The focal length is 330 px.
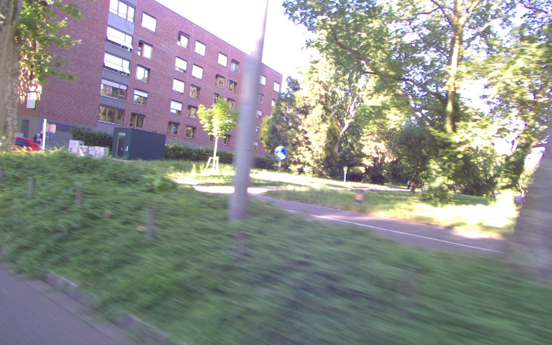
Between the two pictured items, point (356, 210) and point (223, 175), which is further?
point (223, 175)

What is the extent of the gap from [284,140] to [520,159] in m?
24.3

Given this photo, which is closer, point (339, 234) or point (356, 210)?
point (339, 234)

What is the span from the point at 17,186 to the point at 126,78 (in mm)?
40096

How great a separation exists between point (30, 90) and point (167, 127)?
16122 millimetres

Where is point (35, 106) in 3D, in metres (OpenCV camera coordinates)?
(-25.37, -6.68, 36.22)

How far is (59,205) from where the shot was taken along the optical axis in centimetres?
495

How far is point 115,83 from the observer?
41.7m

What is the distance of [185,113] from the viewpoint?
50874 mm

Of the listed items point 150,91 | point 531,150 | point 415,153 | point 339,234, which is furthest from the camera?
point 150,91

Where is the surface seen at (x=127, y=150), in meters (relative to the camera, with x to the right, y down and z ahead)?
(-13.43, -1.97, 30.76)

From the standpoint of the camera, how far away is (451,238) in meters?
8.98

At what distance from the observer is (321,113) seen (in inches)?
1504

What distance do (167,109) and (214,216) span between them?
45978 mm

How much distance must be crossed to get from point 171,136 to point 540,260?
49742mm

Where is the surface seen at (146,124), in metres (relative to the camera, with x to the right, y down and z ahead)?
(-17.41, -6.26, 45.57)

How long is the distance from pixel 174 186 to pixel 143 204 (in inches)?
102

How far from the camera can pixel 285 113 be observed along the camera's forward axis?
1576 inches

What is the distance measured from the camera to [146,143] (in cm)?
3202

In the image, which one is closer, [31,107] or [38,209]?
[38,209]

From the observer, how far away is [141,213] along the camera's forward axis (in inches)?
198

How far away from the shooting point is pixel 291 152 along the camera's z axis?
38666 mm

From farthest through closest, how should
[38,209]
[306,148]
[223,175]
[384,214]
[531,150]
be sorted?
[306,148]
[531,150]
[223,175]
[384,214]
[38,209]
